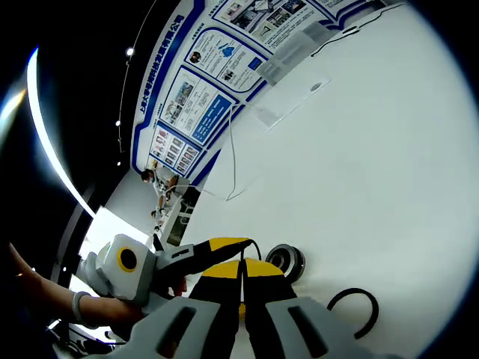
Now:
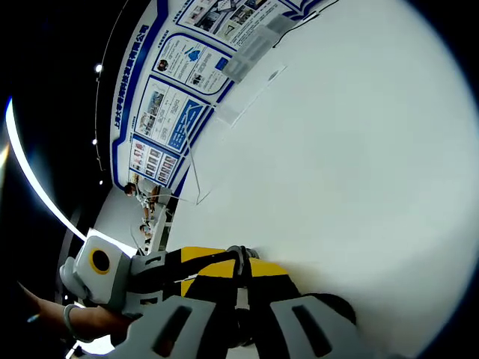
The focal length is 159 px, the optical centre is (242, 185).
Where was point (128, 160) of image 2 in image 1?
[149, 145]
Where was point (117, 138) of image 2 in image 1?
[140, 123]
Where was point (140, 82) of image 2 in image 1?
[171, 71]
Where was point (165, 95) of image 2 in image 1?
[194, 87]
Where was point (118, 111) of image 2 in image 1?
[145, 96]
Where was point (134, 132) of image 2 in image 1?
[159, 119]
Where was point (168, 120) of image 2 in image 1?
[194, 112]
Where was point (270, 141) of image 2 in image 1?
[316, 153]
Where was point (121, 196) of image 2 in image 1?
[137, 180]
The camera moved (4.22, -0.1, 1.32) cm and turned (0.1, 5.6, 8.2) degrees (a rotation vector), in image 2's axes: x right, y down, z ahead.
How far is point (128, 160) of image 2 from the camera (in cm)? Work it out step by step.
Match in image 1: (149, 145)
Lens distortion: too large to triangulate
Depth by eye ≈ 284.7 cm
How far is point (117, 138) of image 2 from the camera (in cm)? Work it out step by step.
Match in image 1: (140, 123)
Lens distortion: too large to triangulate
Depth by eye ≈ 239.4 cm
